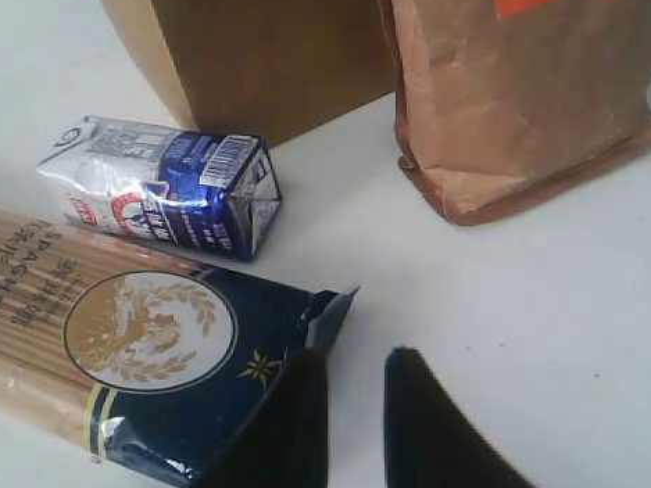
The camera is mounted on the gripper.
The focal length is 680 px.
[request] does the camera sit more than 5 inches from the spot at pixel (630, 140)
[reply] Yes
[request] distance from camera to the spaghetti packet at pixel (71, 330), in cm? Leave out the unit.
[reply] 27.2
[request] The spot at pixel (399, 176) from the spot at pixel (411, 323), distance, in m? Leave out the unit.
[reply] 0.092
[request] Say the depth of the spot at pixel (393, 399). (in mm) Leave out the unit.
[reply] 101
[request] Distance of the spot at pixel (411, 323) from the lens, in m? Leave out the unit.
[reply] 0.280
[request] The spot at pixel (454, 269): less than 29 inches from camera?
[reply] Yes
